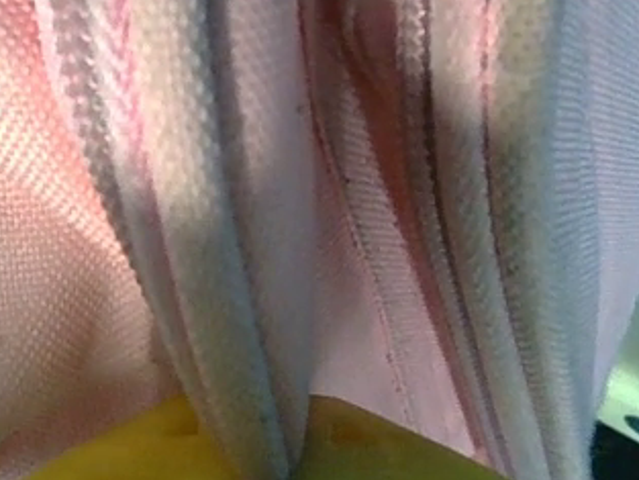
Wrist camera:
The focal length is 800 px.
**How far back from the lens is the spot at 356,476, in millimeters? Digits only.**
75

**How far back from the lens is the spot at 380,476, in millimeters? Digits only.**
75

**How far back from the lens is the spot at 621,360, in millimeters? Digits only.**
589

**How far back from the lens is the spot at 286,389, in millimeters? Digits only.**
77

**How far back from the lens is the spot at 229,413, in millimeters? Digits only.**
75

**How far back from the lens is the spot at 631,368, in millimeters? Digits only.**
585

